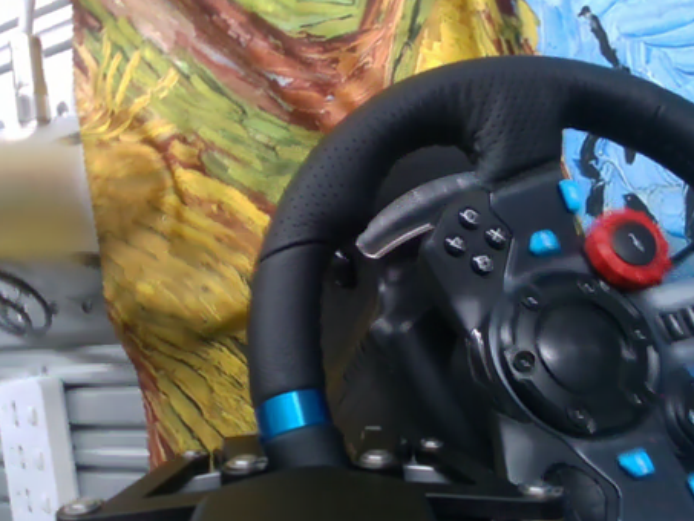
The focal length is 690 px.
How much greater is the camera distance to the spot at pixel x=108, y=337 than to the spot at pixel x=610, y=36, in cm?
Estimated 20.4 centimeters.
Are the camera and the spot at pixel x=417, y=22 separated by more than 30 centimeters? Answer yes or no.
yes
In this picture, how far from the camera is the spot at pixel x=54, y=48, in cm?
About 67.3 centimeters from the camera.
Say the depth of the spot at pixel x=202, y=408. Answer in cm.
The depth is 58.5 centimeters.
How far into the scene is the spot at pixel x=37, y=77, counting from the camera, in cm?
About 60.6 centimeters.
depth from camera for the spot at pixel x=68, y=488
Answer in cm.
65.1 centimeters or so.
